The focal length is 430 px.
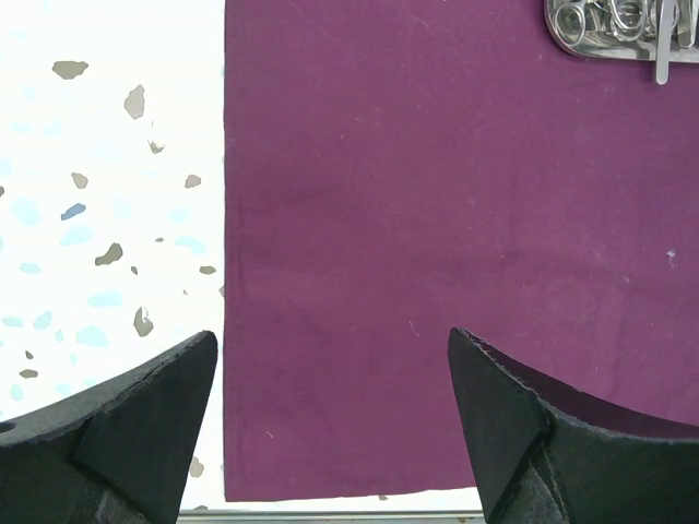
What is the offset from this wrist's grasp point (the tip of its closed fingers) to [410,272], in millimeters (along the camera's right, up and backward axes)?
(46, 20, -153)

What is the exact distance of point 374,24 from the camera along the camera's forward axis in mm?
276

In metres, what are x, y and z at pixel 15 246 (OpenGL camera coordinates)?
(-0.210, 0.012, -0.259)

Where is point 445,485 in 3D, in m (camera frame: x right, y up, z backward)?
(0.069, -0.171, -0.329)

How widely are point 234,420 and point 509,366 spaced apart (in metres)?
0.240

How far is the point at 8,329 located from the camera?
0.869 feet

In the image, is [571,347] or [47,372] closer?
[47,372]

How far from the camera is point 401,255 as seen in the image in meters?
0.298

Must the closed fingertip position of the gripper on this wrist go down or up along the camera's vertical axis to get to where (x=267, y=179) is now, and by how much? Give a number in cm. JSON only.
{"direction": "up", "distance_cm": 8.0}

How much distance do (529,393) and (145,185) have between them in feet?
0.844

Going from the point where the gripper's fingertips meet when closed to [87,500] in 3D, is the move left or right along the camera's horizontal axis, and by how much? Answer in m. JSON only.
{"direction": "left", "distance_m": 0.039}

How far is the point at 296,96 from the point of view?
0.897 feet

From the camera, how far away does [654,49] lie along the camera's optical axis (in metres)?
0.307

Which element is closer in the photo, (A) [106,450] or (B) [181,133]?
(A) [106,450]

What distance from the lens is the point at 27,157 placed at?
254mm

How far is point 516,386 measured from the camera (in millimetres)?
93

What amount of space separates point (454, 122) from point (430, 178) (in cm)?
4.2

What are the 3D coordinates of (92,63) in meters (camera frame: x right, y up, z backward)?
(-0.159, 0.121, -0.253)

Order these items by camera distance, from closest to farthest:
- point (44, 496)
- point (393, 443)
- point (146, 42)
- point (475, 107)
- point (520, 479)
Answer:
point (44, 496)
point (520, 479)
point (146, 42)
point (475, 107)
point (393, 443)

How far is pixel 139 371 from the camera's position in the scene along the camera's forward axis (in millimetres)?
104

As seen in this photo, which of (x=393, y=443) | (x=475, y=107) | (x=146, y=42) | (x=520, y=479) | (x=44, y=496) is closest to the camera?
(x=44, y=496)

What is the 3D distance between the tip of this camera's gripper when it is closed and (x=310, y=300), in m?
0.146

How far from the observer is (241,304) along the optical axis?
0.285m

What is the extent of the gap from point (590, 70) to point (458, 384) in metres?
0.280

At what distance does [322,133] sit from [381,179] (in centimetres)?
4.9

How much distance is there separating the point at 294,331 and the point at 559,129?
0.783ft
